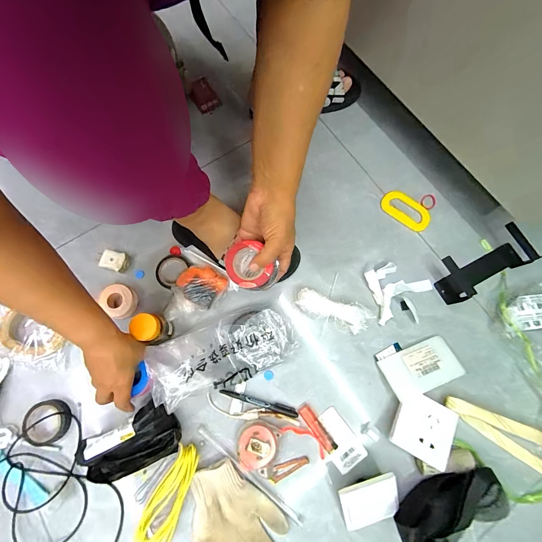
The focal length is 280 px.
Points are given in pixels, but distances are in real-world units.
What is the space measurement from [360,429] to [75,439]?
494 millimetres

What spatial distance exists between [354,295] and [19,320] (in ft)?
2.068

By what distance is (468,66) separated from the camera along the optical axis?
492mm

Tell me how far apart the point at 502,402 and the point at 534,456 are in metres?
0.087

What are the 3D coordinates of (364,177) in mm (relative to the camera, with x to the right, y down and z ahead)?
(213, -213, 642)

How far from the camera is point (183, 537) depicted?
441 millimetres

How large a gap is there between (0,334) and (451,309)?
859 millimetres

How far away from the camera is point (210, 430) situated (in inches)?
19.23

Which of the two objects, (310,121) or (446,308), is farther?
(446,308)

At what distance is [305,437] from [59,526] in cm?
42.5

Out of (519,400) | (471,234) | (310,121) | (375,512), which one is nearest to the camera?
(310,121)

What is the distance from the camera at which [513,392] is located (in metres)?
0.527

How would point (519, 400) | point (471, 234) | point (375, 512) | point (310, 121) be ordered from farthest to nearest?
point (471, 234) → point (519, 400) → point (375, 512) → point (310, 121)

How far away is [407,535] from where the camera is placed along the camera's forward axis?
0.393 metres

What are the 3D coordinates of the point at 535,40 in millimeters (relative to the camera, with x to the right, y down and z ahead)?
(350, -306, 373)

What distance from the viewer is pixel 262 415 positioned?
483 millimetres

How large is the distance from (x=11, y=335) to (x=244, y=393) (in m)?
0.435

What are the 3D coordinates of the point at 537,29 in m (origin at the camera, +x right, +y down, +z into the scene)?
(0.357, -0.324, 0.377)

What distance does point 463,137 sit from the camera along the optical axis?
1.610 feet

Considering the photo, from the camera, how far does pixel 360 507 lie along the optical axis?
0.432 meters

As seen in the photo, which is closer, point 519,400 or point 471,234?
point 519,400

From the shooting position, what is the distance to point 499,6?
0.451 m
